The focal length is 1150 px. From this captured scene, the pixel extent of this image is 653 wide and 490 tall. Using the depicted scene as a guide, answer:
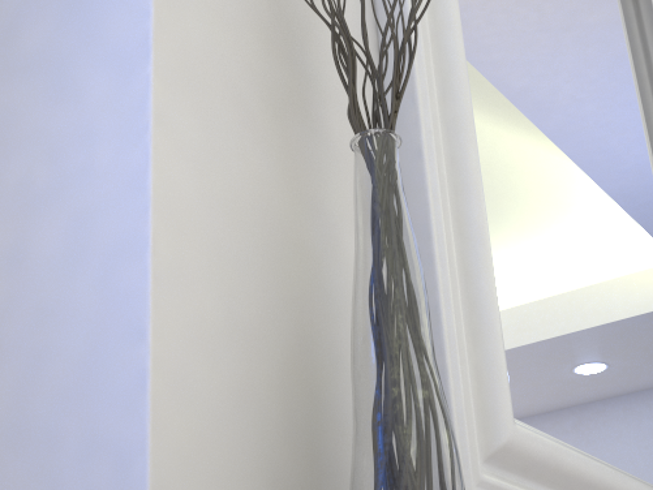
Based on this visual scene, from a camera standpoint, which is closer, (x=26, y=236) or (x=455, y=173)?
(x=26, y=236)

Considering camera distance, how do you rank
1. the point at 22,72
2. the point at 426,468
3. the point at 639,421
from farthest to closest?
1. the point at 639,421
2. the point at 22,72
3. the point at 426,468

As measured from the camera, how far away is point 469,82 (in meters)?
0.97

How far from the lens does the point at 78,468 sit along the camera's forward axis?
1.77ft

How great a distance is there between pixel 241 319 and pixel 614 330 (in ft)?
1.97

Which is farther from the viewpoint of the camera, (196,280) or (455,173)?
(455,173)

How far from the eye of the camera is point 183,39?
638mm

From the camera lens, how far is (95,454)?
0.54 metres

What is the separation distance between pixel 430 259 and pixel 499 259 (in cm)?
16

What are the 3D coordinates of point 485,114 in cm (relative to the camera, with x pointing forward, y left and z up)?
(98, -14, 11)

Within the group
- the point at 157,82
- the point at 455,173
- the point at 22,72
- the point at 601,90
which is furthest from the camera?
the point at 601,90

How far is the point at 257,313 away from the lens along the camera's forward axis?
0.62 metres

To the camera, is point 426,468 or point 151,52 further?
point 151,52

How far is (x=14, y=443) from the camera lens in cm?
57

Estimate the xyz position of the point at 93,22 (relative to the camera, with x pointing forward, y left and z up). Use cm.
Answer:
(65, 13, 13)

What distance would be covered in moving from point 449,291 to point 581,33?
26.4 inches

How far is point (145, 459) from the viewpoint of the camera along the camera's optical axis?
20.4 inches

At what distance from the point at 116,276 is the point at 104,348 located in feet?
0.12

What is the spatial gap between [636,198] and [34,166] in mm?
865

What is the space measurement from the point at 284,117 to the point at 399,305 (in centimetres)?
16

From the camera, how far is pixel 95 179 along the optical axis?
60 cm

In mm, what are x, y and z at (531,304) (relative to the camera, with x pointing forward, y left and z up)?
(945, -167, -49)

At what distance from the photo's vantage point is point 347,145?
0.77 m
